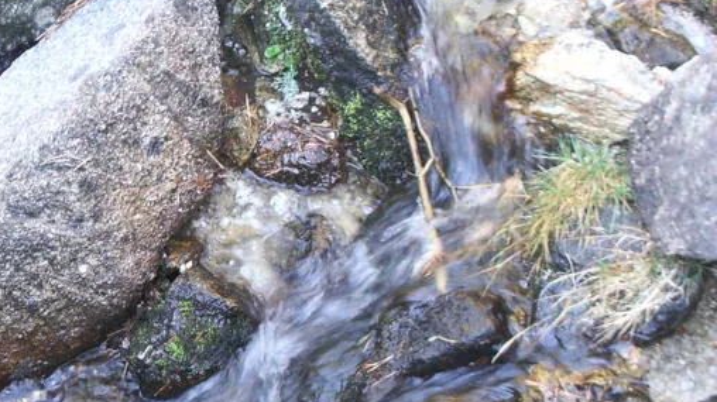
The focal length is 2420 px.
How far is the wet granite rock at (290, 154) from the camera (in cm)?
316.0
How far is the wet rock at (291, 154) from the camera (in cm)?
316.0
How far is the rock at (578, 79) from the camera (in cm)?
314.0
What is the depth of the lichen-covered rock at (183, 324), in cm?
302.0
